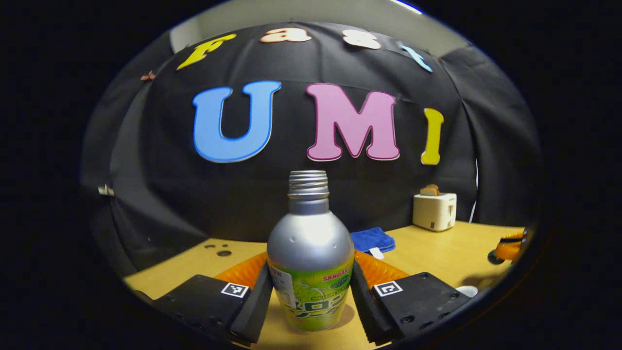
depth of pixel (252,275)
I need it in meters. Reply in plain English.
That's 0.084 m.
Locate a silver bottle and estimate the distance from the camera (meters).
(310,233), 0.086 m
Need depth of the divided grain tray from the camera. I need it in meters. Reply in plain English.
No divided grain tray in view, so I can't say.
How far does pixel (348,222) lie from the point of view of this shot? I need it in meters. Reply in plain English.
0.541 m or so.
